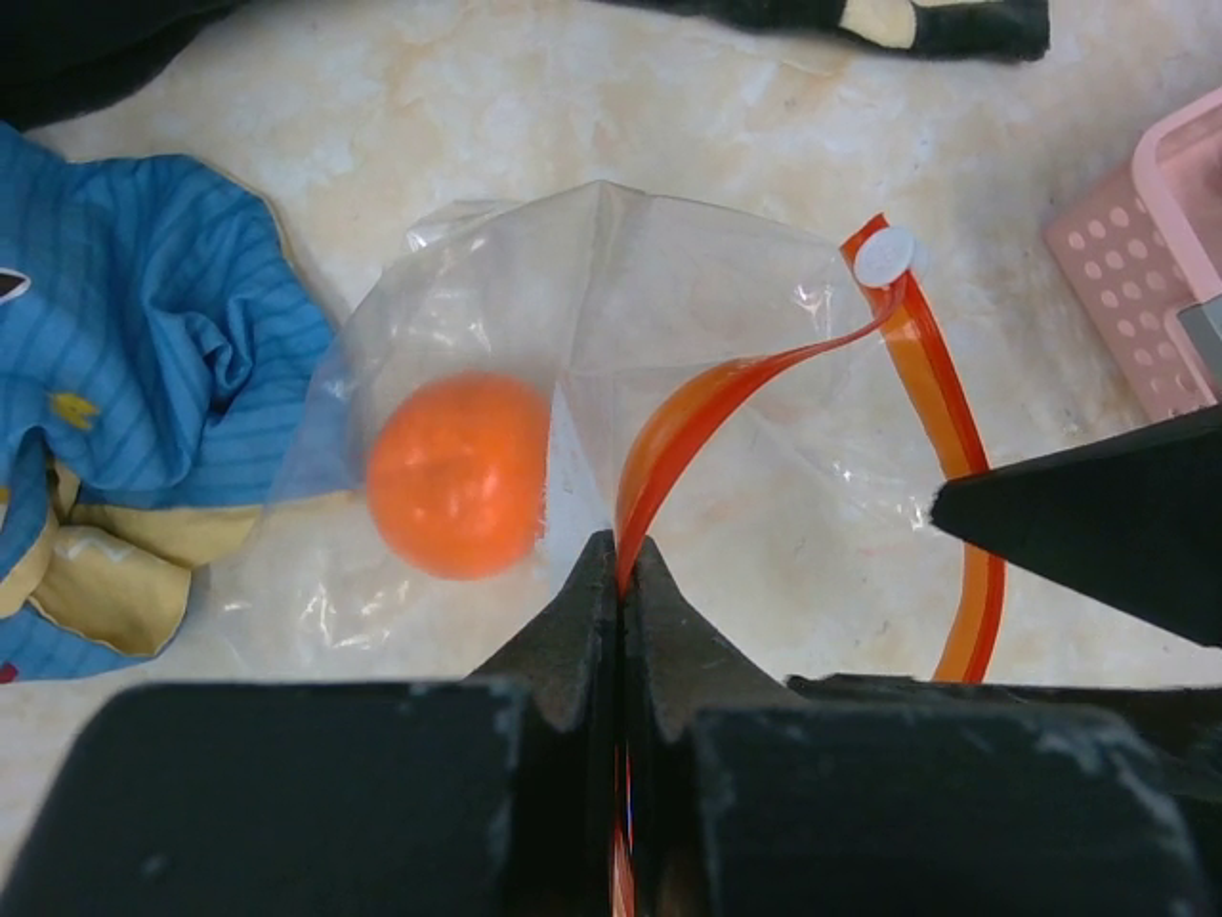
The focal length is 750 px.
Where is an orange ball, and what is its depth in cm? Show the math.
Location: (455, 469)
Opposite edges: (449, 577), (462, 373)
Size in pixels = √((462 − 449)² + (577 − 373)²) = 204 px
True size ≈ 8.3 cm
Distance from the camera = focal length × true size / size in pixels = 750 × 8.3 / 204 = 30.5 cm
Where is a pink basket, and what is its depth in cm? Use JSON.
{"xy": [1135, 247], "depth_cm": 28.1}
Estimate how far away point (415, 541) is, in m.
0.292
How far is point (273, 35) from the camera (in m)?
0.353
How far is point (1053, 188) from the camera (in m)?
0.348
